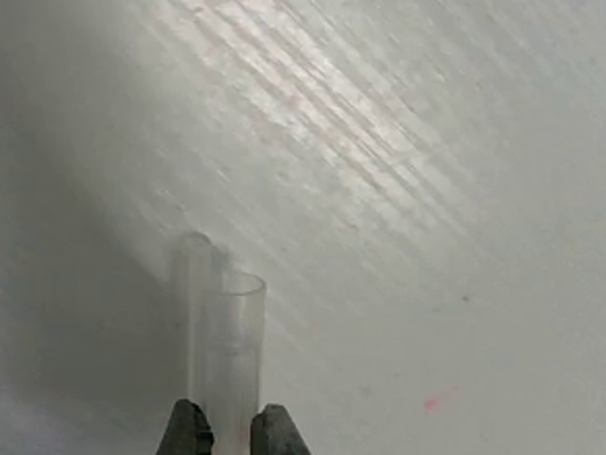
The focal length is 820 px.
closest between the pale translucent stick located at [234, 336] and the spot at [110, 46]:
spot at [110, 46]
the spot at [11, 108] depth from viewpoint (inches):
5.0
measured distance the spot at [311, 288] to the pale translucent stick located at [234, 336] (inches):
0.7
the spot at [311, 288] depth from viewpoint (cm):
15.2
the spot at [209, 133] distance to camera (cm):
13.7
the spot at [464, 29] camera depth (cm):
14.4
